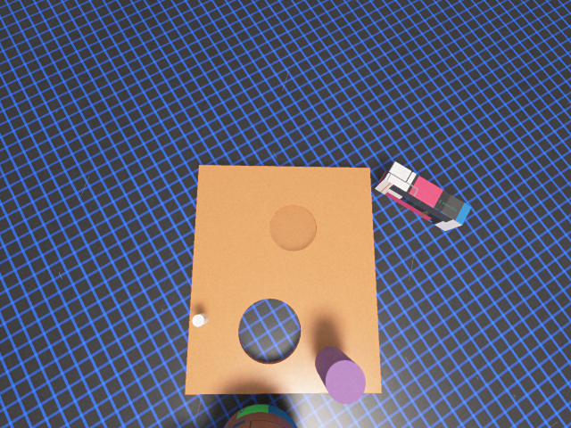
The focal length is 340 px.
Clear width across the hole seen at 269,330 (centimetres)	5.3
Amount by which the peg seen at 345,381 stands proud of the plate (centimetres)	5.9
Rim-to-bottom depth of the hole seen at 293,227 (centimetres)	0.3
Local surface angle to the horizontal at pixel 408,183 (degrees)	0
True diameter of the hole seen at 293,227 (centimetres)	4.3
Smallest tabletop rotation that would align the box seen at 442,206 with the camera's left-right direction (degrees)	32
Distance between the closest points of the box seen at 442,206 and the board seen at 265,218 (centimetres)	0.6
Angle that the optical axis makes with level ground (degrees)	77
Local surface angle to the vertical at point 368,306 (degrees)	90
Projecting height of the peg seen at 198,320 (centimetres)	1.8
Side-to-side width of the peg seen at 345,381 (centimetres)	2.7
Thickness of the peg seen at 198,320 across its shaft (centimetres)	0.9
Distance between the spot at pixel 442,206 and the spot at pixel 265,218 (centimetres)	15.6
